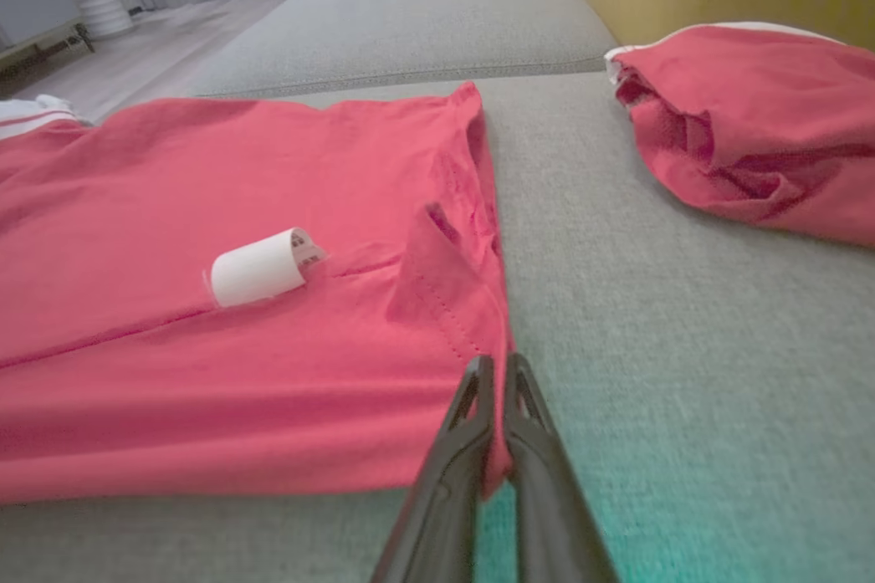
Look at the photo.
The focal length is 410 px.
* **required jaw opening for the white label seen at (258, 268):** 2cm
